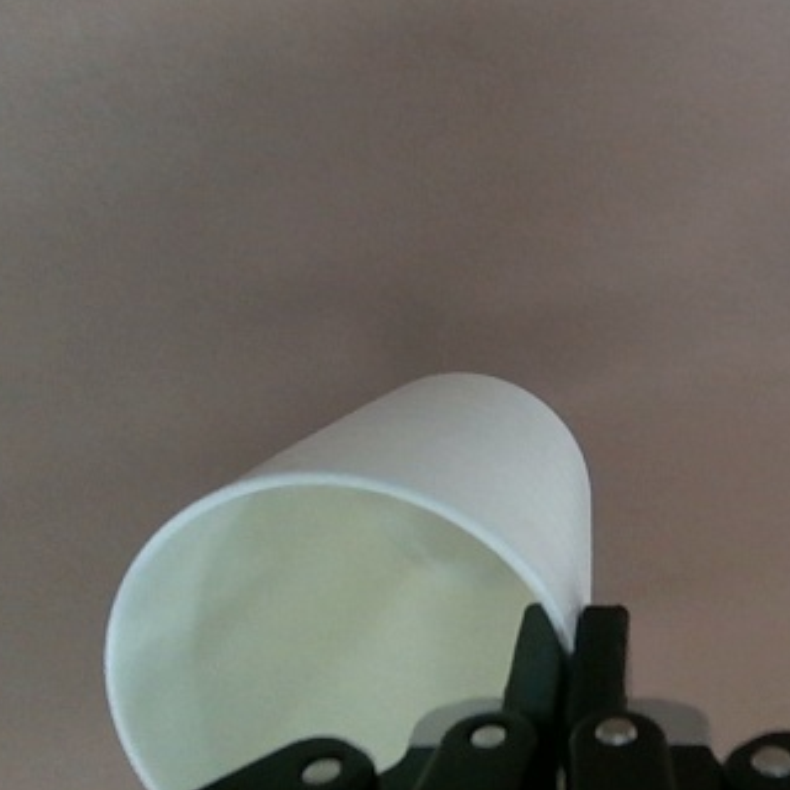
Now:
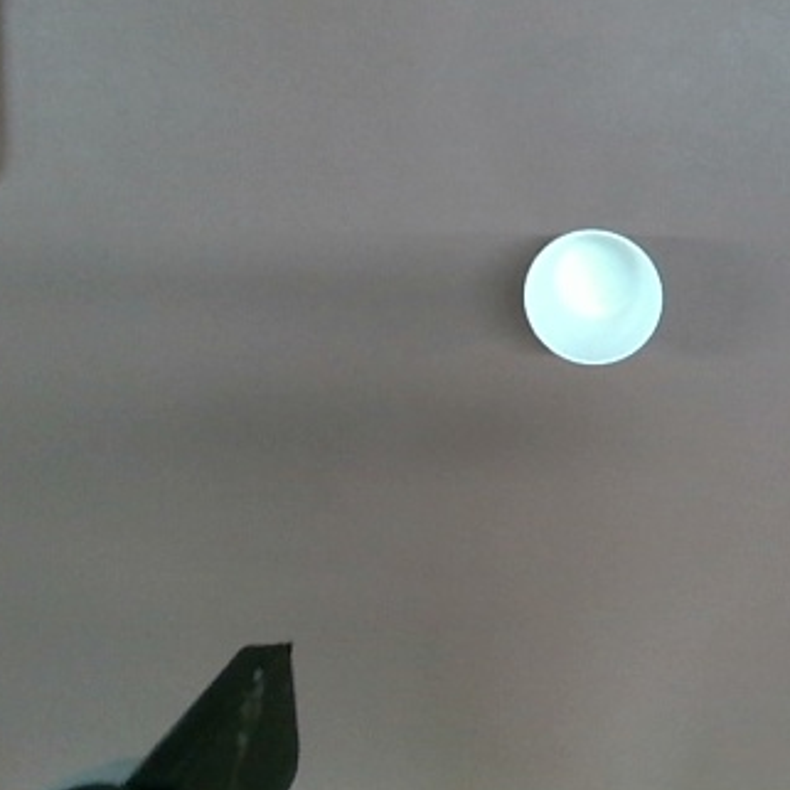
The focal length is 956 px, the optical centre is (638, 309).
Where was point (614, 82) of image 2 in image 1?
out of view
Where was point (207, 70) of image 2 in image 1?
[131, 167]
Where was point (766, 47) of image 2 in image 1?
out of view
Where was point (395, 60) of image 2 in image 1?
[438, 60]
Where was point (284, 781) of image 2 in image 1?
on the gripper
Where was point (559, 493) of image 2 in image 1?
out of view
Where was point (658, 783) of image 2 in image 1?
out of view
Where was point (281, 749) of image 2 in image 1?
on the gripper
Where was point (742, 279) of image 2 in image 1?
out of view
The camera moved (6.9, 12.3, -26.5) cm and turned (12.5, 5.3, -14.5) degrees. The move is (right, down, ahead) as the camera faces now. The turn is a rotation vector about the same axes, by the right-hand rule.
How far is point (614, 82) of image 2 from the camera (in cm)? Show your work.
In image 1: out of view, so can't triangulate
Depth ≈ 59.1 cm
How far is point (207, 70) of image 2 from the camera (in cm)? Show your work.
In image 1: (131, 167)
Lens distortion: small
With the camera's turn undone = (131, 167) rotated by (-12.5, -5.3, 14.5) degrees = (54, 235)
Shift in y = 235 − 70 = 165 px
Pixels from centre = 235 − 309 = -74 px
Depth = (focal length × move down − pixels from centre × move ahead) / shift = (956 × 12.3 − (-74) × (-26.5)) / 165 = (11758.8 − 1961) / 165 = 9797.8 / 165 = 59.4 cm
